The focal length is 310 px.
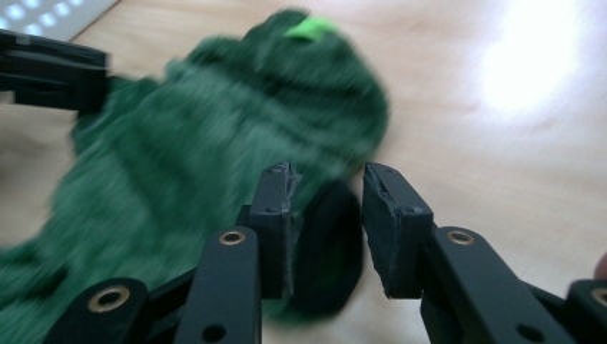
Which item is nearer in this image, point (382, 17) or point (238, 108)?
point (238, 108)

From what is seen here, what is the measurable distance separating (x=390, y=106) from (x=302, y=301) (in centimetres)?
11.6

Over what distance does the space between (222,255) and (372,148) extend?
0.345ft

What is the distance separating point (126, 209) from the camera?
138 mm

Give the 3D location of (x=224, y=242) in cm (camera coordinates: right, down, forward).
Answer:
(-1.7, 1.5, 6.7)

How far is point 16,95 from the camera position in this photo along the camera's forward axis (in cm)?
15.1

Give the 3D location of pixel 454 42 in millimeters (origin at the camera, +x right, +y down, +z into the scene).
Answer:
(93, -80, 191)

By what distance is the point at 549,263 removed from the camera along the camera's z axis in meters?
0.118

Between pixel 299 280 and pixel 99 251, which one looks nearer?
pixel 299 280

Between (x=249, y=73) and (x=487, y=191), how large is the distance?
0.421 feet

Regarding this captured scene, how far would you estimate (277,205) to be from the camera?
0.076 meters

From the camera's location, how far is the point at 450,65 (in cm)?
18.1

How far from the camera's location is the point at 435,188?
0.465 feet

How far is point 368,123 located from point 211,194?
0.082 m

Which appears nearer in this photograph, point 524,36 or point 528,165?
point 528,165

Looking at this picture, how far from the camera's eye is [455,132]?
0.511 ft

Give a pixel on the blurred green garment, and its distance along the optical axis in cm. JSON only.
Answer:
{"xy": [214, 144], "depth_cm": 13.7}

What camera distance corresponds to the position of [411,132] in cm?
16.0
